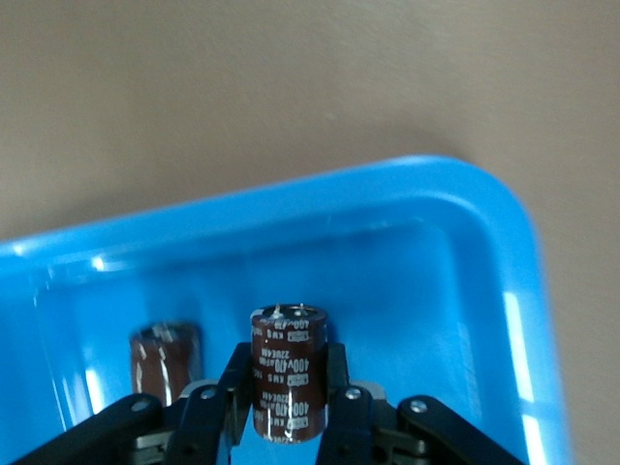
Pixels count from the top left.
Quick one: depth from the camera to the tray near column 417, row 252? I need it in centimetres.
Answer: Approx. 16 centimetres
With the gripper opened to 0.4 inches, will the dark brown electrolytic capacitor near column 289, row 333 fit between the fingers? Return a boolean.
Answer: False
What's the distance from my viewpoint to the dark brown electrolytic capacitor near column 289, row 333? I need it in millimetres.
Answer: Approx. 132 millimetres
